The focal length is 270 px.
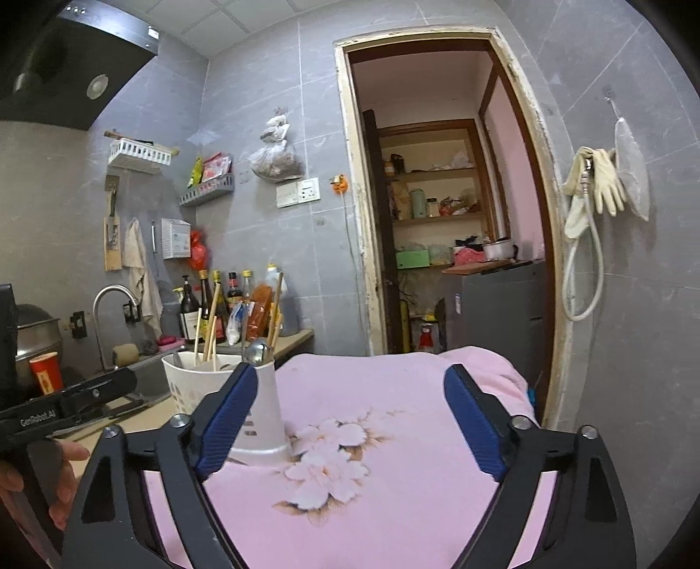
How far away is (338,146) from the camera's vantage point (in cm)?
87.4

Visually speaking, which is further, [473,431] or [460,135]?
[460,135]

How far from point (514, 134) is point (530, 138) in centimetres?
58.3

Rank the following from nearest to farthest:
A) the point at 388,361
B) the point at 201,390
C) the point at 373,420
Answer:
the point at 201,390
the point at 373,420
the point at 388,361

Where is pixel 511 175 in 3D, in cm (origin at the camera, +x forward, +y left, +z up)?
(138.4, -106.1, 75.2)

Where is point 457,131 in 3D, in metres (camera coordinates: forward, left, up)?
(1.819, -0.918, 1.340)

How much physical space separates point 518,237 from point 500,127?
2.468 feet

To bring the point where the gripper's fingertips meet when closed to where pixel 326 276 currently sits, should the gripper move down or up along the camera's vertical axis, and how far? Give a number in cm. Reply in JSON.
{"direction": "up", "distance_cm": 9.2}

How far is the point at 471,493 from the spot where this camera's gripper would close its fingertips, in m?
0.199

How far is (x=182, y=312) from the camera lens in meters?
0.880

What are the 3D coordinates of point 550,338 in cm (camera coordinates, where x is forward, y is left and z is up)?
(82.4, -79.4, -18.1)

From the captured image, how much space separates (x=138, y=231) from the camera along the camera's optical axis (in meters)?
0.742

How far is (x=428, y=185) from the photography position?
2045 millimetres

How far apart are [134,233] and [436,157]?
218.2 centimetres

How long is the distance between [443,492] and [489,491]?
4.6 cm

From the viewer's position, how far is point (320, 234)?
92.8cm

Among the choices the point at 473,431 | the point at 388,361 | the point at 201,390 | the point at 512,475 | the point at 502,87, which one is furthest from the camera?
the point at 502,87

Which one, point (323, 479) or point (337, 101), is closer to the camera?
point (323, 479)

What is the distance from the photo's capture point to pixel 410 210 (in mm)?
2067

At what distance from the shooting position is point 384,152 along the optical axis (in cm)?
210.1

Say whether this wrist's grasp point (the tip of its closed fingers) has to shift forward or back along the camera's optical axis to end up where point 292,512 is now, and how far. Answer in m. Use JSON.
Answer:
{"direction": "forward", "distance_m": 0.059}

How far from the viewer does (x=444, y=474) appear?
0.219 meters

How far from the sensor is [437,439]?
0.932 feet

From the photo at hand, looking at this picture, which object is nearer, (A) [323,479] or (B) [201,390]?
(A) [323,479]

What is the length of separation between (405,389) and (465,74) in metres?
2.176

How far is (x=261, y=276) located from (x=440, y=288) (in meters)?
1.538

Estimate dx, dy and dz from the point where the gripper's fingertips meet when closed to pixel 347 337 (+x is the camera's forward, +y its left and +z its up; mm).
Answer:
(823, 2, -125)
